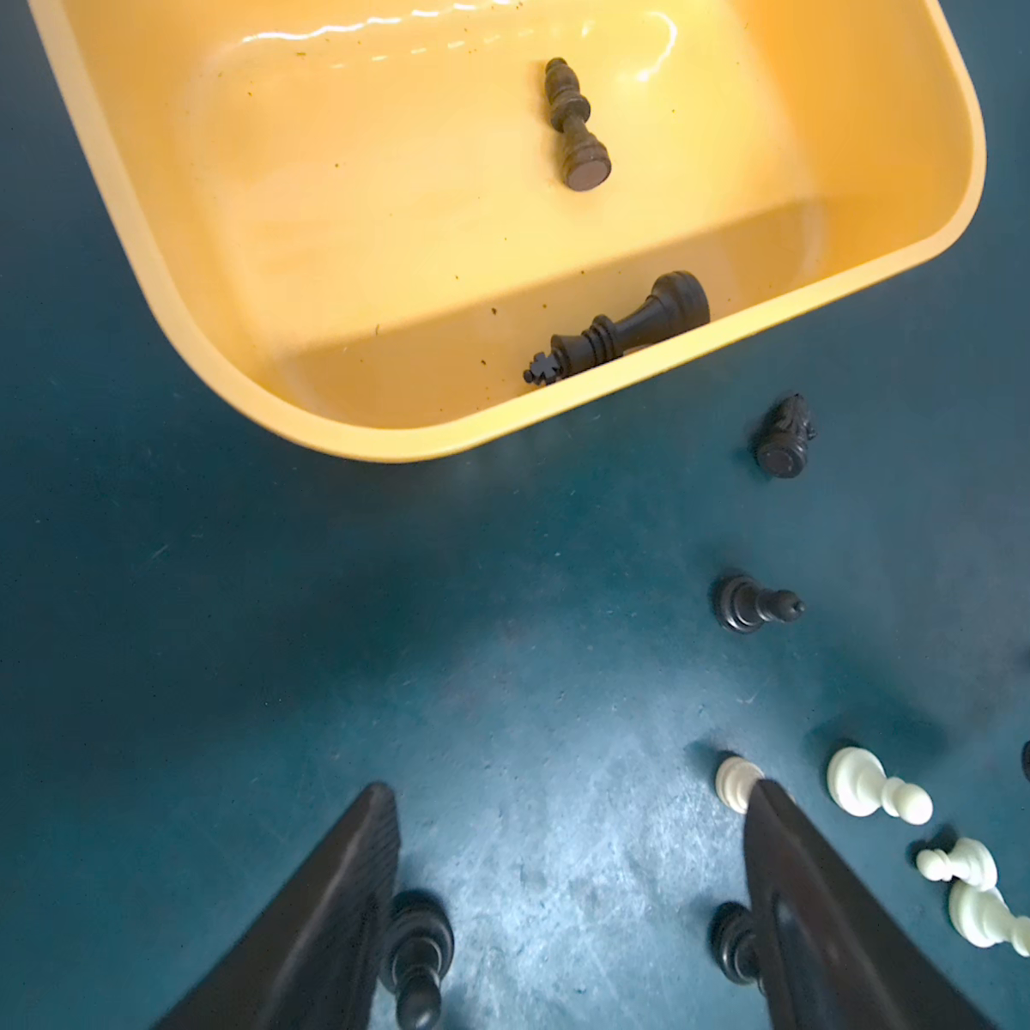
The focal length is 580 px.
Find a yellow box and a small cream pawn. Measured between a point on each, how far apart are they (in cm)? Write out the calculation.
Yellow box: at (366, 248), depth ≈ 18.5 cm
Small cream pawn: at (984, 920), depth ≈ 20.5 cm
Offset in the image plane ≈ 30.3 cm
Depth offset = 20.5 - 18.5 = 2.0 cm
Distance = sqrt(offset in the image plane^2 + depth offset^2) = sqrt(30.3^2 + 2.0^2) = 30.4 cm
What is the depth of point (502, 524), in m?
0.187
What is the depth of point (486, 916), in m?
0.169
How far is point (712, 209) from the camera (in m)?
0.223
